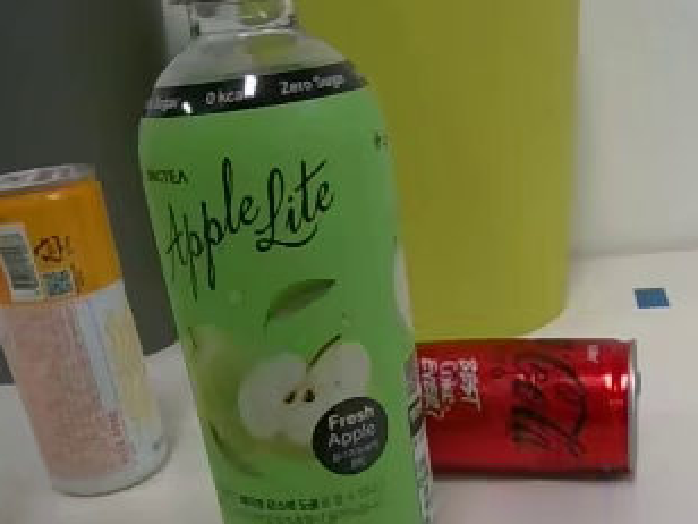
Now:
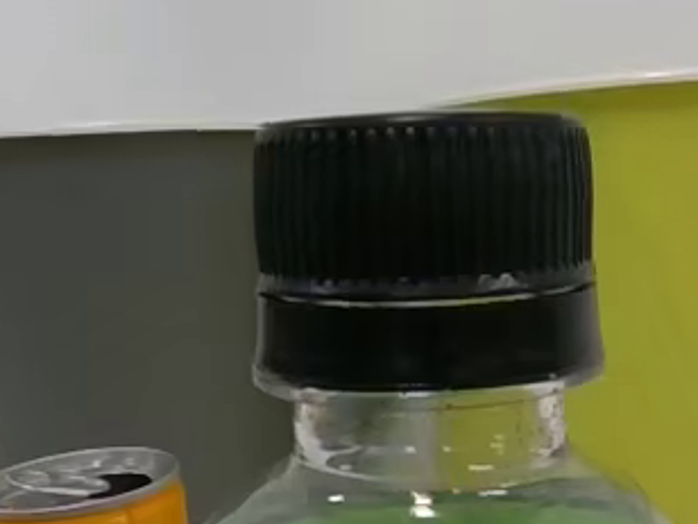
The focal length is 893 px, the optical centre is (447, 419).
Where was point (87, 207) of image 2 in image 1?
out of view
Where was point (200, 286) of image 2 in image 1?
[72, 71]
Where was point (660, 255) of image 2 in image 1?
[407, 15]
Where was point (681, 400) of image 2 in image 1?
[434, 122]
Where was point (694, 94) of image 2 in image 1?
out of view
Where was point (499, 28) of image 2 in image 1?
out of view
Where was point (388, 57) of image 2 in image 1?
out of view
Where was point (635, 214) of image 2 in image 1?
out of view
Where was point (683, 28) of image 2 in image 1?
out of view
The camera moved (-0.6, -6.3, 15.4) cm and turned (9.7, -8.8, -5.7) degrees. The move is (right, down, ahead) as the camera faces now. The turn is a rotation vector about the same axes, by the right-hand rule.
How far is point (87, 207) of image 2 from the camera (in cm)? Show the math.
Match in image 1: out of view, so can't triangulate
Estimated depth ≈ 35.4 cm
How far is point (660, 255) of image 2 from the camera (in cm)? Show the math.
Match in image 1: (407, 15)
Lens distortion: small
Corrected for the turn = (407, 15) rotated by (-9.7, 8.8, 5.7) degrees = (574, 188)
Parallax in x = 574 - 660 = -86 px
Pixels from centre = 574 - 447 = 127 px
Depth = (focal length * move right - pixels from centre * move ahead) / parallax = (893 * (-0.6) - 127 * 15.4) / (-86) = (-535.8 - 1955.8) / (-86) = -2491.6 / (-86) = 29.0 cm
